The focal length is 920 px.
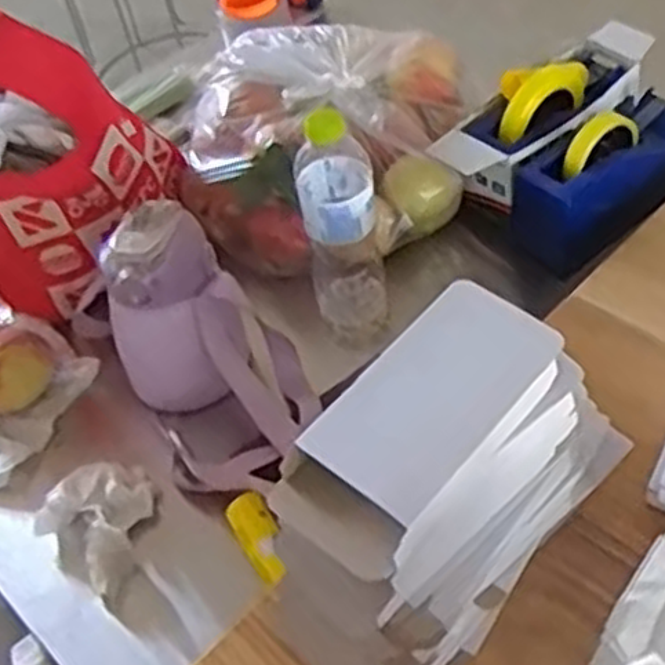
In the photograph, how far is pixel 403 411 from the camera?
21.03 inches

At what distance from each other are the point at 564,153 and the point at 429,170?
0.435 feet

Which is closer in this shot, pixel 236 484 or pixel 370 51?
pixel 236 484

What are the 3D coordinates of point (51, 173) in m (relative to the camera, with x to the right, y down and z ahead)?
(-0.249, -0.145, 0.828)

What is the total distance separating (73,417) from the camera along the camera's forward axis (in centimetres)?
87.5

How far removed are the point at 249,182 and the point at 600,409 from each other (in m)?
0.41

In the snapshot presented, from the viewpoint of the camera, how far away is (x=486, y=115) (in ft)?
2.94

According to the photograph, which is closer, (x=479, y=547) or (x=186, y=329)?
(x=479, y=547)

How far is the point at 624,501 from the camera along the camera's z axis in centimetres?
67.0

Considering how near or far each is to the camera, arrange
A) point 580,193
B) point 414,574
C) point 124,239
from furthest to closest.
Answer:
point 580,193 > point 124,239 > point 414,574

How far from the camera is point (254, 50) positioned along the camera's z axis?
945 millimetres

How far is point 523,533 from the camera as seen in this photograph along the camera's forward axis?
60.5 cm

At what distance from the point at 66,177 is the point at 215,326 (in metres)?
0.20

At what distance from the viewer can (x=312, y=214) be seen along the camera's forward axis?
761mm

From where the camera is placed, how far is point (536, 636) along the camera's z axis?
0.62 m

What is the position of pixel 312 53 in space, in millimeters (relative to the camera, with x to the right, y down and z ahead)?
(-22, -298, 947)

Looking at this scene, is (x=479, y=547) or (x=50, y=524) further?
(x=50, y=524)

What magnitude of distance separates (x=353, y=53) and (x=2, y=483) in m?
0.54

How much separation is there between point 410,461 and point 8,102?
54.7cm

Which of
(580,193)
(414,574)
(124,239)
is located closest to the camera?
(414,574)

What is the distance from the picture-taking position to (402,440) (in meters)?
0.53

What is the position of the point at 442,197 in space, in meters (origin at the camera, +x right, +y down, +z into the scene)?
(0.108, -0.134, 0.893)

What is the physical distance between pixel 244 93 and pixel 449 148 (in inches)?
8.52
